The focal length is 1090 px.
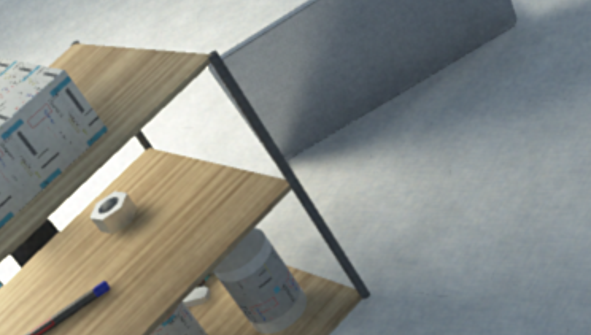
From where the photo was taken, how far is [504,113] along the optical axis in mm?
1178

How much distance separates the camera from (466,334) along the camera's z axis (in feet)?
3.103

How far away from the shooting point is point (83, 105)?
2.875 ft

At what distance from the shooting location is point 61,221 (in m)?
1.499

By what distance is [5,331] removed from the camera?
102.0 centimetres

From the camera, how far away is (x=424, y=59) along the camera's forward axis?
1288 mm

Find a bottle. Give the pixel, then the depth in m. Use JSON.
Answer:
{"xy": [261, 284], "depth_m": 1.031}

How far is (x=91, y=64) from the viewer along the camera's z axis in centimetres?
103.6

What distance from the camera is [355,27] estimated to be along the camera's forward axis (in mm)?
1205
